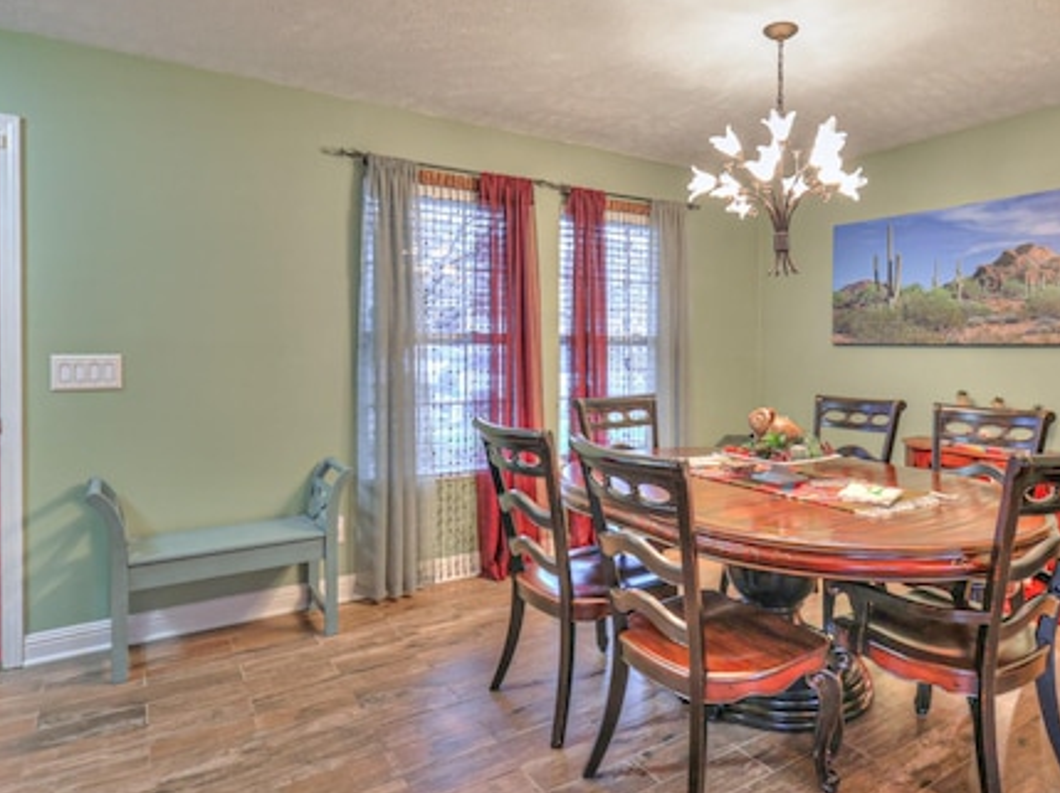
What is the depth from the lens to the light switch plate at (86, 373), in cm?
296.7
